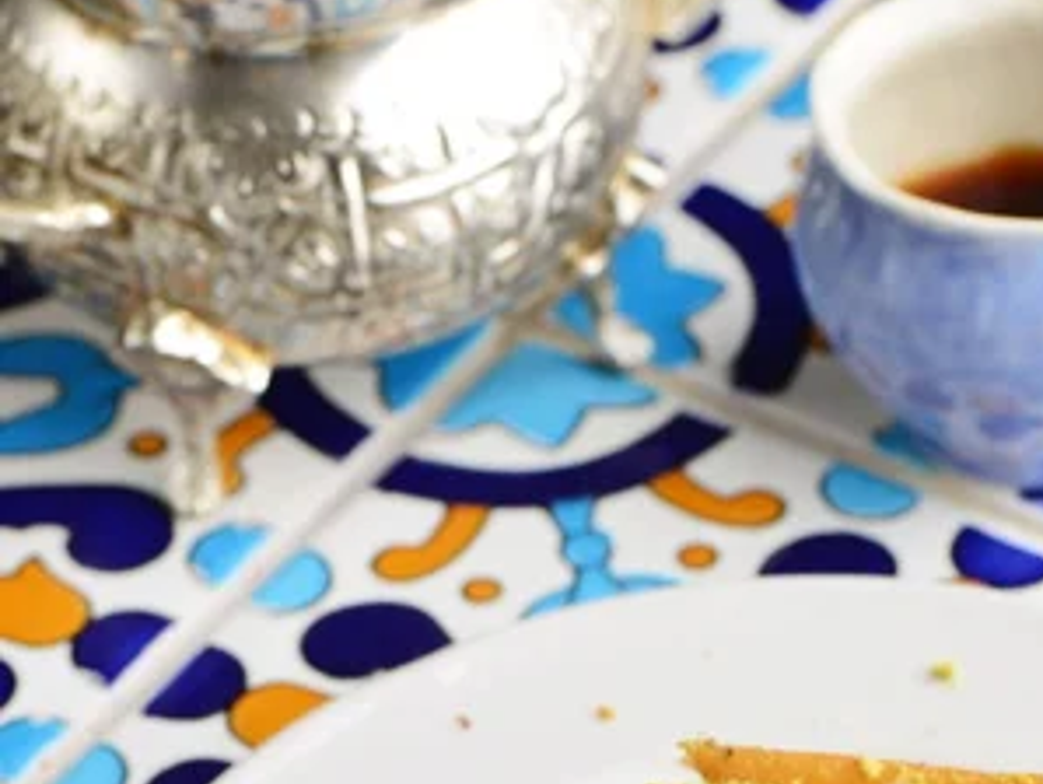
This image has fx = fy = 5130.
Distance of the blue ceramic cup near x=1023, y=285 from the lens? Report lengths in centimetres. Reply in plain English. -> The blue ceramic cup near x=1023, y=285 sits 74.5 cm from the camera.
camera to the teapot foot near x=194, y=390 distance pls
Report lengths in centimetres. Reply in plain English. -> The camera is separated from the teapot foot near x=194, y=390 by 76.4 cm.
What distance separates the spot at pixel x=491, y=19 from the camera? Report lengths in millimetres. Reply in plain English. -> Seen from the camera, the spot at pixel x=491, y=19 lies at a depth of 749 mm.
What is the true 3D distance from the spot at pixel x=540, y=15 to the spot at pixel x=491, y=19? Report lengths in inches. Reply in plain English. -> In the real scene, the spot at pixel x=540, y=15 and the spot at pixel x=491, y=19 are separated by 0.4 in, point to point.
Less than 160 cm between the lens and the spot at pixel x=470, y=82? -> Yes
